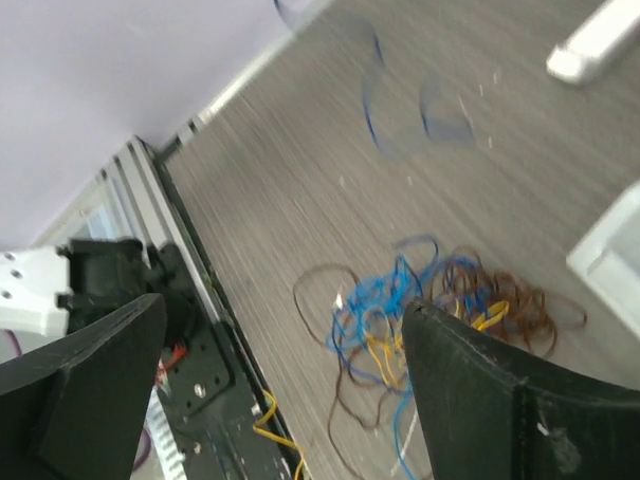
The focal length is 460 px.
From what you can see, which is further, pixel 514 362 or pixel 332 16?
pixel 332 16

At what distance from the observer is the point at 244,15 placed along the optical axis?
61.7 centimetres

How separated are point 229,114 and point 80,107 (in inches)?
8.00

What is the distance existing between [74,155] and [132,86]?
13.4cm

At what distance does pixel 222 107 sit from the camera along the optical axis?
1.933ft

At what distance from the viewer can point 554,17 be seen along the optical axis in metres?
0.412

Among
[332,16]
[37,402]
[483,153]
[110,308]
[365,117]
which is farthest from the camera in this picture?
[332,16]

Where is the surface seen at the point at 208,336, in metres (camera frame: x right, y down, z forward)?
(-0.113, 0.098, 0.457)

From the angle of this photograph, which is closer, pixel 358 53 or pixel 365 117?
pixel 365 117

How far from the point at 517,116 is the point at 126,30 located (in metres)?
0.462

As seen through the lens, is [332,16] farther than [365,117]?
Yes

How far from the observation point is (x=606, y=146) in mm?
356

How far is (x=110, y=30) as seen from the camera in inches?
21.40

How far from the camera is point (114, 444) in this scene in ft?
0.341

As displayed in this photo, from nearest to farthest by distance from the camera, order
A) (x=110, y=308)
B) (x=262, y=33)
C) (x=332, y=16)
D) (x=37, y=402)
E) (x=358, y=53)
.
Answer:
(x=37, y=402), (x=110, y=308), (x=358, y=53), (x=332, y=16), (x=262, y=33)

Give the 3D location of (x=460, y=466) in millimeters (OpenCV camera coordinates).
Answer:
(31, 50, 101)

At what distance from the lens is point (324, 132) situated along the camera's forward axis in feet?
1.612

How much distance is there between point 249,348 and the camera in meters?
0.453

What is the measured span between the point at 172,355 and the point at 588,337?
1.208 ft

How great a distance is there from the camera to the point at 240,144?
54.8 cm

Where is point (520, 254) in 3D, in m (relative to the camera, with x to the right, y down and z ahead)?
(0.152, 0.011, 0.357)

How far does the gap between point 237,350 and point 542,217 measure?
0.297 m

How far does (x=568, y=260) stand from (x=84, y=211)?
2.033ft
